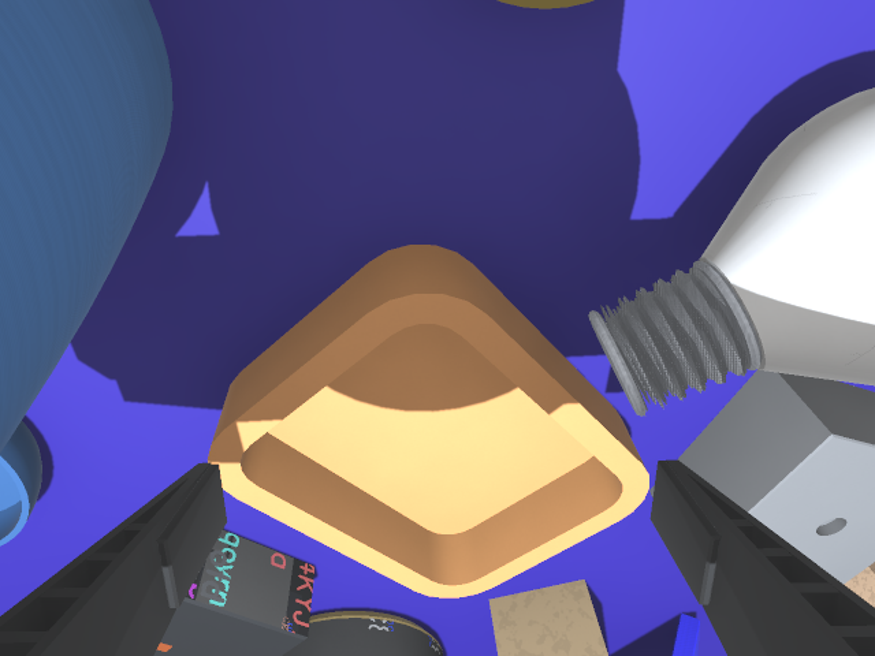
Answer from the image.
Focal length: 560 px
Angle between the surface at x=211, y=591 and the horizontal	90°
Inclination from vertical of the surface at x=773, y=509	90°
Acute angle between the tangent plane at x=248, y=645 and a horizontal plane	0°
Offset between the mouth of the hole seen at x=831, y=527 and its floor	0.3 centimeters
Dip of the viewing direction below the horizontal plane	54°
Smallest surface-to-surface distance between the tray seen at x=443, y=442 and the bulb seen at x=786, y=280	1.2 centimeters
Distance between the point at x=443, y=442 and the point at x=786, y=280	10.3 centimeters
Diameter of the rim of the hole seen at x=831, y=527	0.9 centimeters
